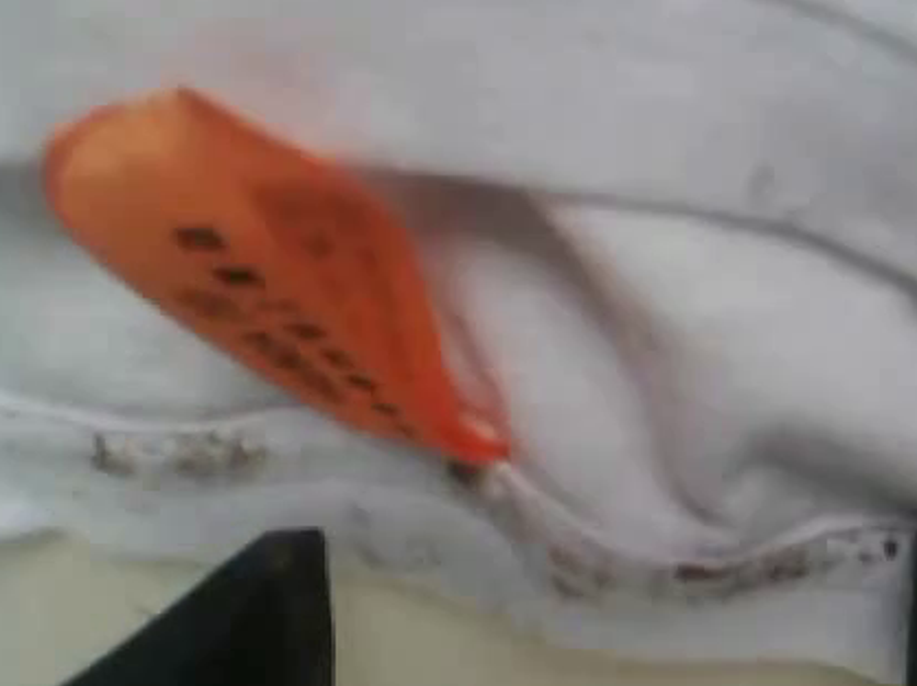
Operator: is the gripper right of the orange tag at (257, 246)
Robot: Yep.
